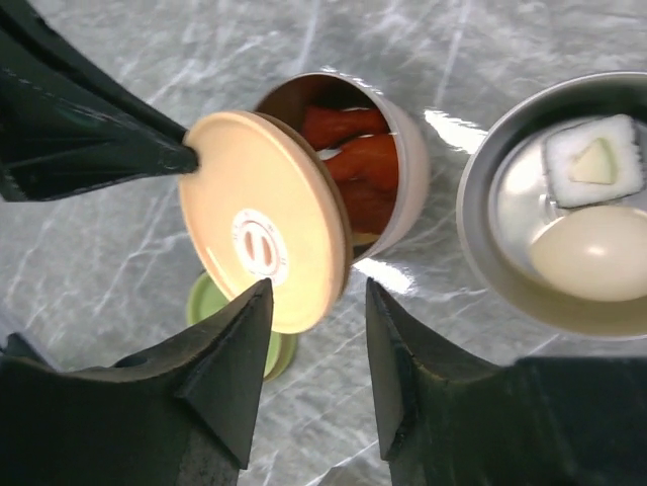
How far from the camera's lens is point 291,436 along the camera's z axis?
34.9cm

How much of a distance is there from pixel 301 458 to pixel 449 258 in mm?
222

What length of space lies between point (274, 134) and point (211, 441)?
121 mm

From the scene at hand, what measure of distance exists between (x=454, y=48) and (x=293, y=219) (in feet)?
0.530

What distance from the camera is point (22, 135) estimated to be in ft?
0.571

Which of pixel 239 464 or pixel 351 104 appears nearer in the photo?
pixel 239 464

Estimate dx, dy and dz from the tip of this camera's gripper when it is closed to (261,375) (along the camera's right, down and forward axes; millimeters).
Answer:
(-16, 23, -27)

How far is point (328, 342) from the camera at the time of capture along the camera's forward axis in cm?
31.8

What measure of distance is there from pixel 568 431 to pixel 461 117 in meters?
0.247

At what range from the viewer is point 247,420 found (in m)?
0.104

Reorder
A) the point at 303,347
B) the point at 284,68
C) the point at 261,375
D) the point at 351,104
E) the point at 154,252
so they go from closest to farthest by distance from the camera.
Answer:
the point at 261,375 → the point at 351,104 → the point at 284,68 → the point at 303,347 → the point at 154,252

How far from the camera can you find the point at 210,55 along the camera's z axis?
338 mm

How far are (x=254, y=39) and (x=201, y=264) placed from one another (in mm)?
201

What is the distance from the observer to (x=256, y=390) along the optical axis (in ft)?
0.378

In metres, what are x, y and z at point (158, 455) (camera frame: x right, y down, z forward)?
(-0.026, 0.032, 0.059)

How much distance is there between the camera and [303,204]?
167 millimetres

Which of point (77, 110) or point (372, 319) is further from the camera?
point (77, 110)

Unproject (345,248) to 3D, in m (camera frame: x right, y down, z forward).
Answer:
(0.006, 0.003, 0.170)

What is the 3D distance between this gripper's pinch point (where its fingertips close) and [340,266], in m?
0.023

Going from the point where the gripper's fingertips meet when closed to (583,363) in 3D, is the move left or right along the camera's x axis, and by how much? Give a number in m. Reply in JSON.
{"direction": "right", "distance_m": 0.027}

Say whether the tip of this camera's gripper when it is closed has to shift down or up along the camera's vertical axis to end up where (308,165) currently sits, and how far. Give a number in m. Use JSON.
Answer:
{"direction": "up", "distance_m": 0.049}

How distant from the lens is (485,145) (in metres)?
0.189

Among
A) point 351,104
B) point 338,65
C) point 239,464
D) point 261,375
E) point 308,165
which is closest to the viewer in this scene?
point 239,464

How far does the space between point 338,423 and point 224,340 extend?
26.9 cm

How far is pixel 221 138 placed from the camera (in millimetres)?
190

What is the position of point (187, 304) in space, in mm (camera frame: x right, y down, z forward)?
(-141, 62, 390)
